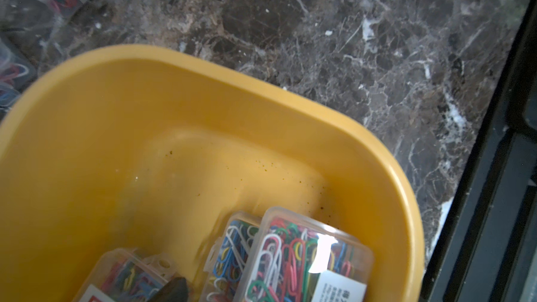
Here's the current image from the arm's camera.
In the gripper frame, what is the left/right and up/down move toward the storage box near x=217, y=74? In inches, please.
It's 1.0 in left and 3.4 in up.
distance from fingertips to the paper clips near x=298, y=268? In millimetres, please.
17 mm away.
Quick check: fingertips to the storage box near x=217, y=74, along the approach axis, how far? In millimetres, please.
Approx. 25 mm.
